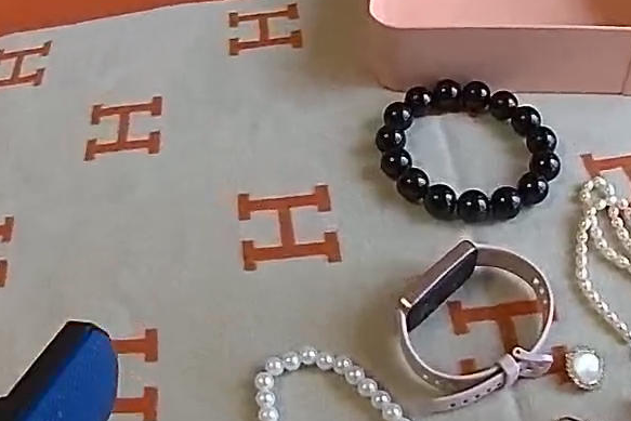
In terms of width, is the pink-strapped watch larger than 10 centimeters?
[A] Yes [B] No
Answer: [B]
To get the pink-strapped watch to the horizontal middle of the wrist-camera image, which way does it need to be moved sideways?
[A] left [B] right
Answer: [A]
